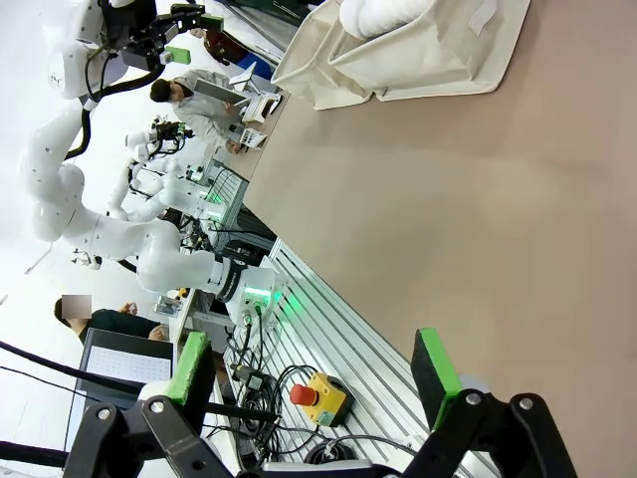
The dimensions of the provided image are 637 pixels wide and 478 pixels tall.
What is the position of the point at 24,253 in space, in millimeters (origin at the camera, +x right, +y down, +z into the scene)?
(-4067, 86, 3790)

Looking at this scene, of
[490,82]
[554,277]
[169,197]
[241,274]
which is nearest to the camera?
[554,277]

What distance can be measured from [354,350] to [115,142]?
516.4 centimetres

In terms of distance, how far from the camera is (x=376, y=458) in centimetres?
50.6

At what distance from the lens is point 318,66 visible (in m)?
0.578

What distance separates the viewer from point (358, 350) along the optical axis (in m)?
0.658

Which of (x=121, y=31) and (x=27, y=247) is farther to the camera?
(x=27, y=247)

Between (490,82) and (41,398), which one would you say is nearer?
(490,82)

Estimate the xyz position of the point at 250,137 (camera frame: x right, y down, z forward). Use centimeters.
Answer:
(-43.8, -69.1, 219.1)

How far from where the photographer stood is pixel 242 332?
1.083 meters

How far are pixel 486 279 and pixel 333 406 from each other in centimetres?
40.8

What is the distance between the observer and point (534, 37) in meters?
0.331

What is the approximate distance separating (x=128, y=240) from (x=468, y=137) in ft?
2.637

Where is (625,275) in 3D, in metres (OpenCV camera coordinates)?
(0.229, 0.021, 0.200)

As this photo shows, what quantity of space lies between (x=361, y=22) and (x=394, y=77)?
0.339 feet

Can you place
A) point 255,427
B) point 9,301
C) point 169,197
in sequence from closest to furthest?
point 255,427 → point 169,197 → point 9,301

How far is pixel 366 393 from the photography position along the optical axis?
1.961 feet

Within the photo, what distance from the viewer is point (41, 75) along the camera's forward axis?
361.5 centimetres

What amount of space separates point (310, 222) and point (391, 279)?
27.8 cm

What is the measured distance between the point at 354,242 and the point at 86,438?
46.9cm

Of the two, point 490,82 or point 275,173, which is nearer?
point 490,82

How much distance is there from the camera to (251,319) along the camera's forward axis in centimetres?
101.3

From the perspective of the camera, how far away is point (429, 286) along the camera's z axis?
375 millimetres
